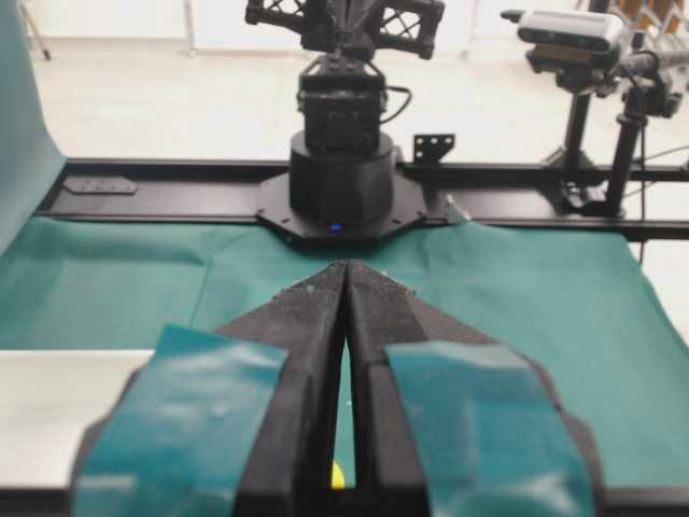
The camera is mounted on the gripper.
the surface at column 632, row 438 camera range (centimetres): 53.1
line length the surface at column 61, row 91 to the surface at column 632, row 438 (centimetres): 331.9
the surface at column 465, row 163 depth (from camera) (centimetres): 95.1
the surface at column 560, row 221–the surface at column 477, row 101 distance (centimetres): 243.7
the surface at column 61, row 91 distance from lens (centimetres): 331.4
